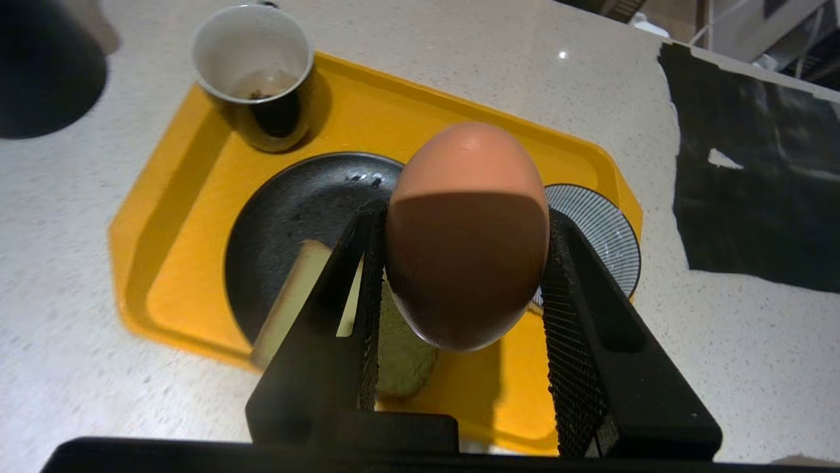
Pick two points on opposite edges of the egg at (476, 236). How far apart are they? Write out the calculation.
True span ≈ 4.2 cm
Edge pixels: (386, 236), (549, 236)
Span in pixels = 549 - 386 = 163 px
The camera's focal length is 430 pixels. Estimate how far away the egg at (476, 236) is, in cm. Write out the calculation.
Depth = focal length × true span / span in pixels = 430 × 4.2 / 163 = 11.1 cm
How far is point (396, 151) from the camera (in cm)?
38.7
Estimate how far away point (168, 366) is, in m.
0.319
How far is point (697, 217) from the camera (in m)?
0.392
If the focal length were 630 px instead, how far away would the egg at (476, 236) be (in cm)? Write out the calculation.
Depth = focal length × true span / span in pixels = 630 × 4.2 / 163 = 16.2 cm
